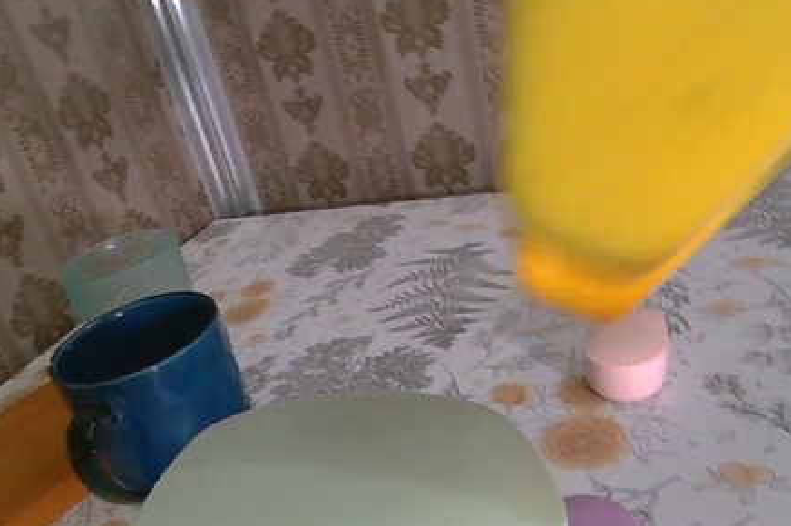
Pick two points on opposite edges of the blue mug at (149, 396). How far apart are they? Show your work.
Real span ≈ 8.7 cm
Edge pixels: (69, 425), (237, 365)
Span in pixels = sqrt((237 - 69)^2 + (425 - 365)^2) = 178 px
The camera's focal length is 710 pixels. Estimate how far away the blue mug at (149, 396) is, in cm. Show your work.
Distance = focal length * real span / span in pixels = 710 * 8.7 / 178 = 34.7 cm
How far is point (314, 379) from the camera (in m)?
0.45
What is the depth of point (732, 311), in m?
0.39
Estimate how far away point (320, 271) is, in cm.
59.5
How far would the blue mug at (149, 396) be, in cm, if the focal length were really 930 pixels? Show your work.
Distance = focal length * real span / span in pixels = 930 * 8.7 / 178 = 45.5 cm
